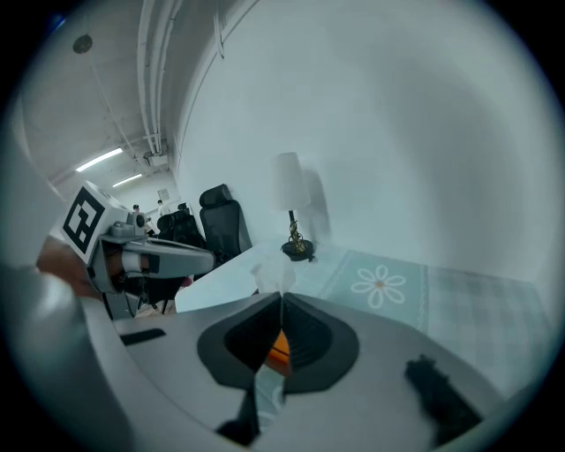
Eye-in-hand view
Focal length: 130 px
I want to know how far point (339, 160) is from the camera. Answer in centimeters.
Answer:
The camera is 39.0 centimeters from point (339, 160).
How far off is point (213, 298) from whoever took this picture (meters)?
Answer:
Its depth is about 0.404 meters.
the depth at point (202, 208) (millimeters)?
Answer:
I'd estimate 1163 millimeters.
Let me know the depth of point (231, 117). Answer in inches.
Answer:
26.3 inches.
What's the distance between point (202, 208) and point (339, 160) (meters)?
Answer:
Close to 1.230 meters.
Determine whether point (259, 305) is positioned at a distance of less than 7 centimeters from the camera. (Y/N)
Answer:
N
